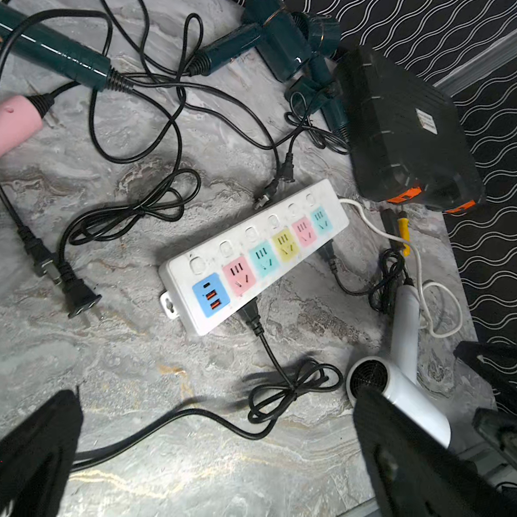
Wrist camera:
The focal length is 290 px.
Up or down in my own frame, to aim at the blow dryers at (52, 52)?
Up.
gripper to the blow dryers at (52, 52): go left or go right?
Left.
how far is the blow dryers at (52, 52) in front of gripper along the direction its pointing
0.257 metres.
